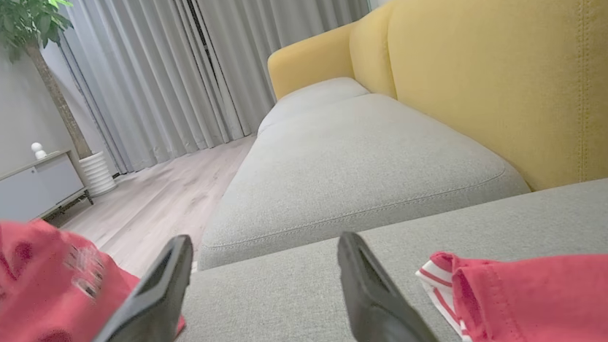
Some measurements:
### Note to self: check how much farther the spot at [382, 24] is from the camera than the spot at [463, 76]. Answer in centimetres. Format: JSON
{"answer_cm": 77.2}

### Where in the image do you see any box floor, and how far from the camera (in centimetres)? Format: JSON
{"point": null, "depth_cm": null}

